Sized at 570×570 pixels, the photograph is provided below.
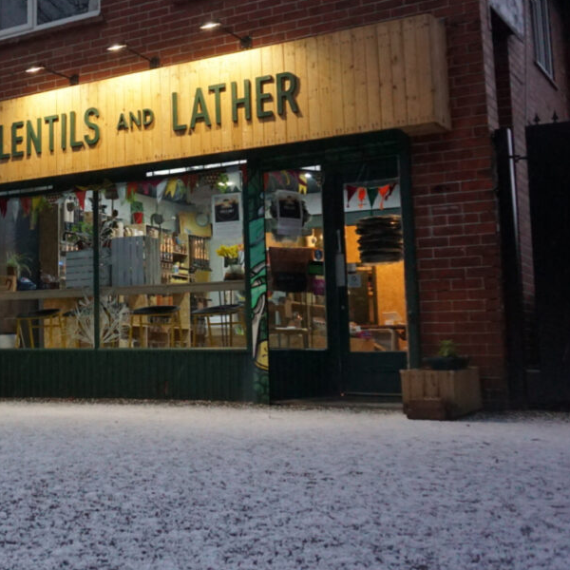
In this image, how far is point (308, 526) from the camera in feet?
9.29

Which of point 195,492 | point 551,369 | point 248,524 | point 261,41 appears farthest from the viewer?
point 261,41

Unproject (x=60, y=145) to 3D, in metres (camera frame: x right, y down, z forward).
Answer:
(-2.53, -1.57, 8.47)

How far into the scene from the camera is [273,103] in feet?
24.1

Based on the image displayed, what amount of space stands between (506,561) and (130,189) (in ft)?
22.7

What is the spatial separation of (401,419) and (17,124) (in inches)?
221

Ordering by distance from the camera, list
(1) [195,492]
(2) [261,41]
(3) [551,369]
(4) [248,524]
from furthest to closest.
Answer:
(2) [261,41] → (3) [551,369] → (1) [195,492] → (4) [248,524]

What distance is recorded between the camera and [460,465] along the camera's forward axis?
13.4 ft

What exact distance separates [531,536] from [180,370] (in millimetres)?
5787

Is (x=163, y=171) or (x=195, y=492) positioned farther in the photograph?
(x=163, y=171)

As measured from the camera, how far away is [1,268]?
941 cm

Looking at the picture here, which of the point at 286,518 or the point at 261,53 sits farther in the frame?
the point at 261,53

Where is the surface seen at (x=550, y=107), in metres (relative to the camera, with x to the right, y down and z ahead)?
(3.46, -2.31, 9.94)

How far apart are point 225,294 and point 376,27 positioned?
3049 millimetres

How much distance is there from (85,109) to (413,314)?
428 centimetres

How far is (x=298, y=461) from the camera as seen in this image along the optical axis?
167 inches

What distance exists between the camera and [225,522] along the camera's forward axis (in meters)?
2.94

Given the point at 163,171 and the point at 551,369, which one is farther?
the point at 163,171

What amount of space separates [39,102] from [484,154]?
5.07m

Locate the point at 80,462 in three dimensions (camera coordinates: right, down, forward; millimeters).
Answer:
(-1169, 1012, 4290)

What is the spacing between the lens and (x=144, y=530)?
111 inches

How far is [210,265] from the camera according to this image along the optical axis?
8.10m

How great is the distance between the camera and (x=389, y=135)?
7.14m
